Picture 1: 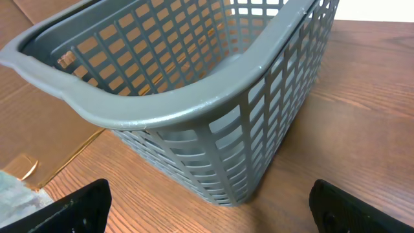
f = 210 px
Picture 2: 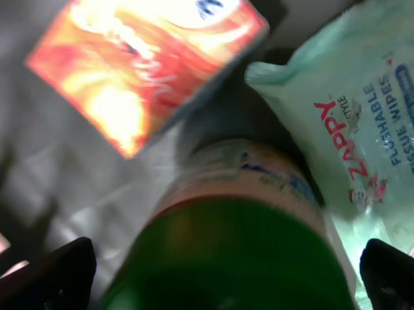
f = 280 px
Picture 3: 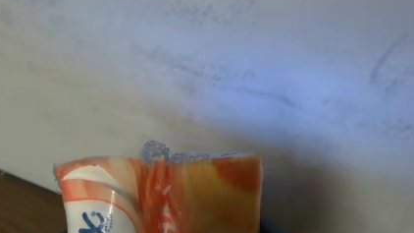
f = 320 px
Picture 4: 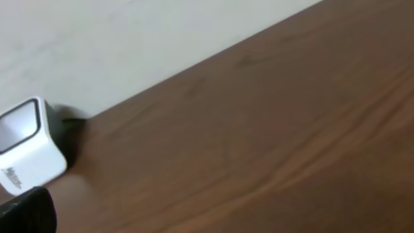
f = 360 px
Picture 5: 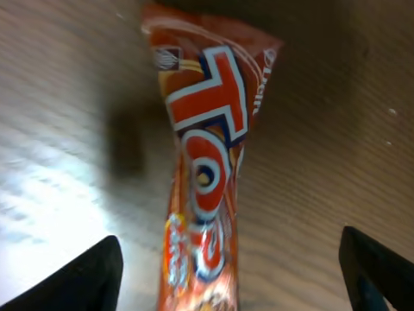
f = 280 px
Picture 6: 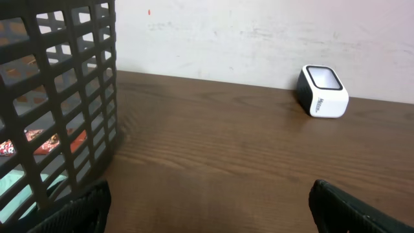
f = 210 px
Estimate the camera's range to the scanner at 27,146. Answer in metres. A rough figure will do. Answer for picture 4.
Approximately 0.50 m
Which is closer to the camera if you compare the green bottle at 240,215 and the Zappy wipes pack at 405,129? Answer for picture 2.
The green bottle
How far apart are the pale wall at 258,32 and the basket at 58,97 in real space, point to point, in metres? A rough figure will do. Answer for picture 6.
Approximately 0.50 m
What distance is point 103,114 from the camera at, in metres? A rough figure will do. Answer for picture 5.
Approximately 0.12 m
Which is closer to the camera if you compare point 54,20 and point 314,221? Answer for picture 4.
Point 314,221
